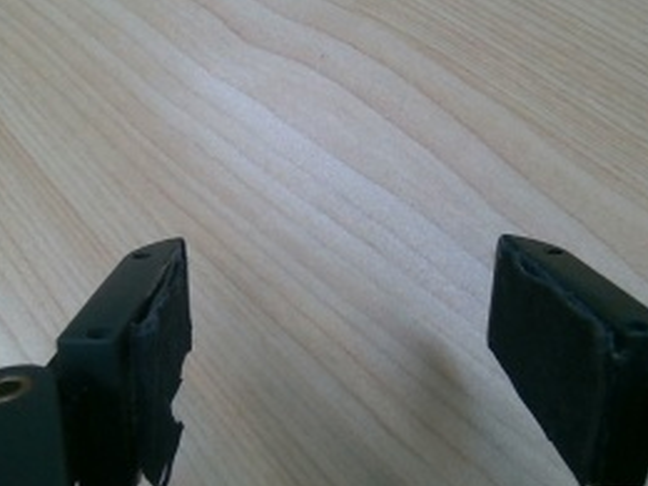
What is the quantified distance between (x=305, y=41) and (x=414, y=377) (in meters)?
0.10

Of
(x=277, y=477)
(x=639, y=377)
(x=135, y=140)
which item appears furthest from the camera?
(x=135, y=140)

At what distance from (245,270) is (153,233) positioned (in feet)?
0.09

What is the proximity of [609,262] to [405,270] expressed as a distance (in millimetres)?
49

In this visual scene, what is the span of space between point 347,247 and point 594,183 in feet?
0.22

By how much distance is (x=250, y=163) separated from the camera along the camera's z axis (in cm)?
14.3

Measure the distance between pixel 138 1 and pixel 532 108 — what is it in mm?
123

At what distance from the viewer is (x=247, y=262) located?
0.13 metres

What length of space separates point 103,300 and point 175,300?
0.58 inches

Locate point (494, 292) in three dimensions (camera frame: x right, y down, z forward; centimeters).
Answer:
(3.0, 0.9, 9.8)

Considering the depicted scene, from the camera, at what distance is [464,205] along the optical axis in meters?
0.14

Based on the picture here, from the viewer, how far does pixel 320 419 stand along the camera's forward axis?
0.12m

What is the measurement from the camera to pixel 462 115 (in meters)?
0.15

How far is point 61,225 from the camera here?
135 millimetres

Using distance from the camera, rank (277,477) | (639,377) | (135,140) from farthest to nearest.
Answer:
(135,140) → (277,477) → (639,377)

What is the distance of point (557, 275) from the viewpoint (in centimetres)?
8.2

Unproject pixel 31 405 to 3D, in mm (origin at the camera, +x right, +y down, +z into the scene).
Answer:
(-33, 18, 59)

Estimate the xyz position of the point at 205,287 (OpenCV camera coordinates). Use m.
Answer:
(-0.029, 0.011, 0.129)

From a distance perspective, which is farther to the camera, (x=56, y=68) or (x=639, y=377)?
(x=56, y=68)

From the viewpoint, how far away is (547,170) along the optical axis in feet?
0.47

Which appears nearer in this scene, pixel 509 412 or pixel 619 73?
pixel 509 412

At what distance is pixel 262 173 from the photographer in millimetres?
142

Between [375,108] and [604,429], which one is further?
[375,108]
